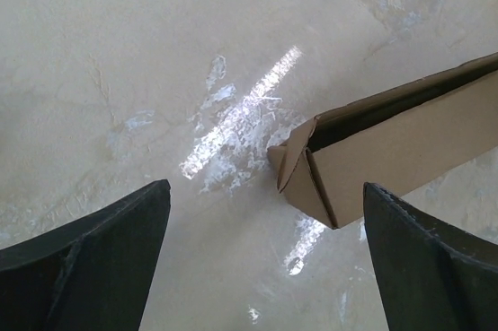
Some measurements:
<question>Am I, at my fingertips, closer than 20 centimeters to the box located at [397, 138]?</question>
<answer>yes</answer>
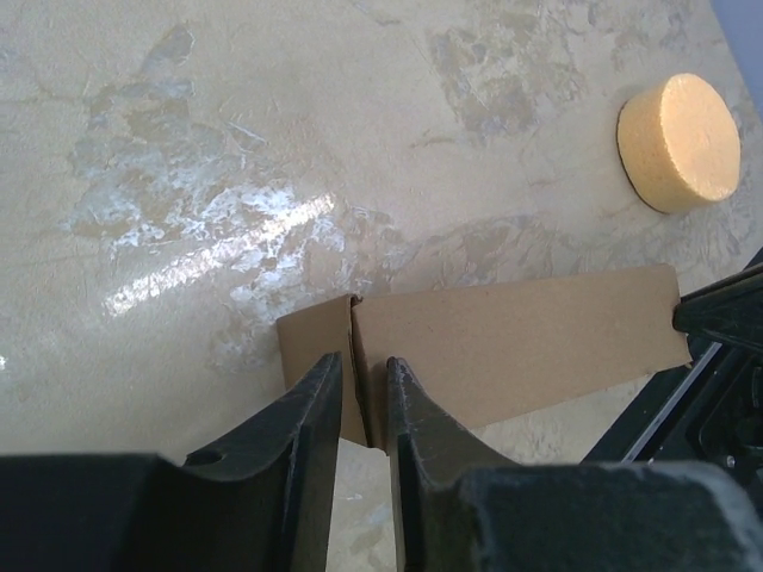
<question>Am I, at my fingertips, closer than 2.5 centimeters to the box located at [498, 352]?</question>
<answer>no</answer>
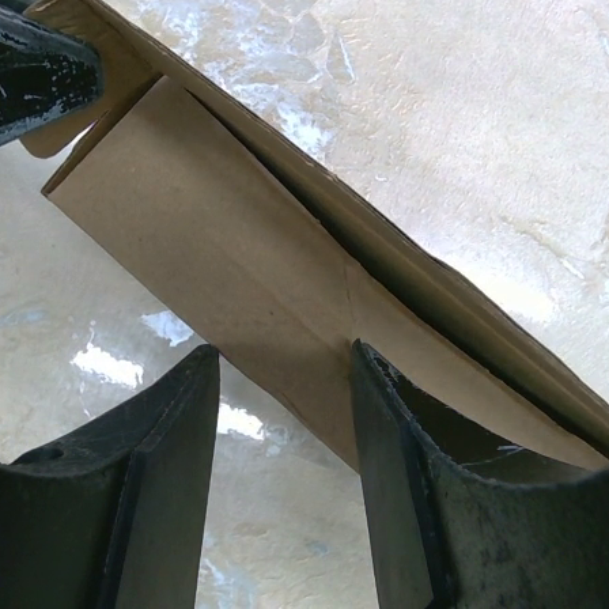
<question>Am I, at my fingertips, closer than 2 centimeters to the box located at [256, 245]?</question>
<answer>no</answer>
